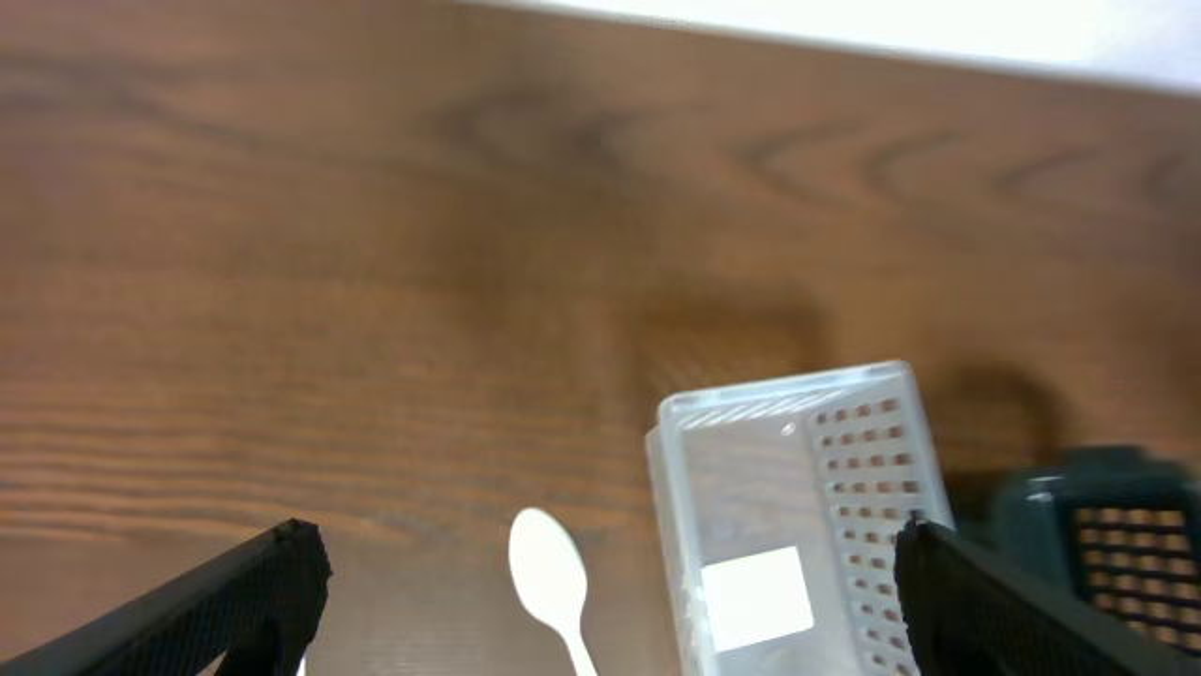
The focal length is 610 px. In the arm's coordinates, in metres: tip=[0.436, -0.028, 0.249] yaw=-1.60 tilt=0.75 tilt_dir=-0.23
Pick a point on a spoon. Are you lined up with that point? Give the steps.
Spoon: at (548, 571)
Spot straight below the gripper: (517, 521)
Error right in the image ≈ 0.018 m
Error up in the image ≈ -0.026 m
Image right, in the arm's axes = (cos(yaw), sin(yaw)) = (cos(-1.60), sin(-1.60)) = (-0.029, -1.000)
Image up, in the arm's axes = (-sin(yaw), cos(yaw)) = (1.000, -0.029)
Move = error right · image right + error up · image up = 0.018 · (-0.029, -1.000) + (-0.026) · (1.000, -0.029) = (-0.027, -0.017) m
Target = tip + move = (0.436, -0.028) + (-0.027, -0.017) = (0.409, -0.045) m
Length of the move = √((-0.027)² + (-0.017)²) = 0.032 m
Lined up (within 0.02 m)? 0.032 ≥ 0.02, so no
